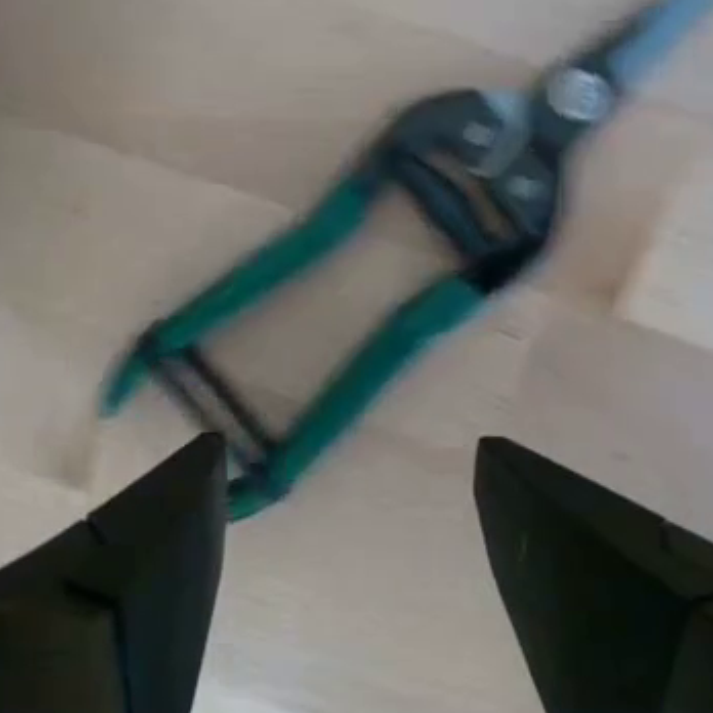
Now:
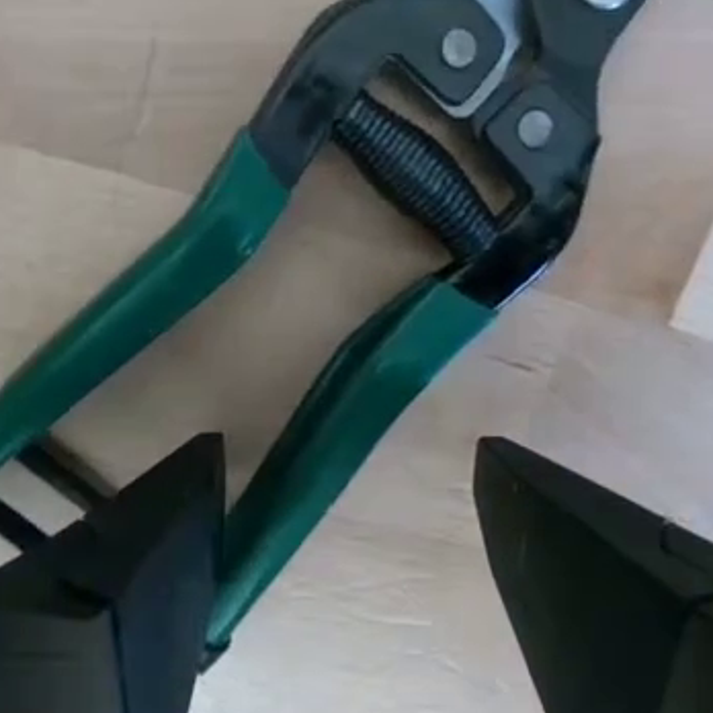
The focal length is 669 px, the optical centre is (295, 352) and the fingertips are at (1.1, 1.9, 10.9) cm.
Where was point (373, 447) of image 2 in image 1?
[402, 382]
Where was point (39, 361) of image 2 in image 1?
[203, 297]
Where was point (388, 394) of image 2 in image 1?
[414, 349]
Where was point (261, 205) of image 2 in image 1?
[346, 221]
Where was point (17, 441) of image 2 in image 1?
[184, 341]
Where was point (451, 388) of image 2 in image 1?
[461, 346]
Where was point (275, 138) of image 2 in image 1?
[360, 181]
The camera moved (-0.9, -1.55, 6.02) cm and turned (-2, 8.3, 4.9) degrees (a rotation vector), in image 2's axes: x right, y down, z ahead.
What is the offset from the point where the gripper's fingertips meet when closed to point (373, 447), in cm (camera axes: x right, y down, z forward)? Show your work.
Same point in image 1: (402, 382)
Lens distortion: small
With the camera's turn undone = (402, 382) rotated by (2, -8.3, -4.9) degrees = (305, 353)
Parallax in y = 353 - 447 = -94 px
Pixels from centre = 353 - 352 = 1 px
Depth = (focal length * move down - pixels from centre * move ahead) / parallax = (669 * (-1.55) - 1 * 6.02) / (-94) = (-1036.95 - 6.02) / (-94) = -1042.97 / (-94) = 11.1 cm
Right of the camera = (x - centre x) * depth / focal length = (373 - 295) * 11.1 / 669 = 1.3 cm
Down from the camera = (y - centre y) * depth / focal length = (447 - 352) * 11.1 / 669 = 1.6 cm
From the fingertips = (right, down, depth) - fingertips = (1.3, 1.6, 11.1) - (1.1, 1.9, 10.9) = (0.2, -0.3, 0.2) cm
Would the fingertips close on that exact spot? yes
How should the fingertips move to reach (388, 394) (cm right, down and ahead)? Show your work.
Same point in image 1: (414, 349)
Lens distortion: small
With the camera's turn undone = (414, 349) rotated by (2, -8.3, -4.9) degrees = (314, 320)
Parallax in x = 314 - 388 = -74 px
Pixels from centre = 314 - 295 = 19 px
Depth = (focal length * move right - pixels from centre * move ahead) / parallax = (669 * (-0.9) - 19 * 6.02) / (-74) = (-602.1 - 114.38) / (-74) = -716.48 / (-74) = 9.7 cm
Right of the camera = (x - centre x) * depth / focal length = (388 - 295) * 9.7 / 669 = 1.3 cm
Down from the camera = (y - centre y) * depth / focal length = (394 - 352) * 9.7 / 669 = 0.6 cm
From the fingertips = (right, down, depth) - fingertips = (1.3, 0.6, 9.7) - (1.1, 1.9, 10.9) = (0.2, -1.3, -1.2) cm
Would the fingertips close on that exact spot? maybe
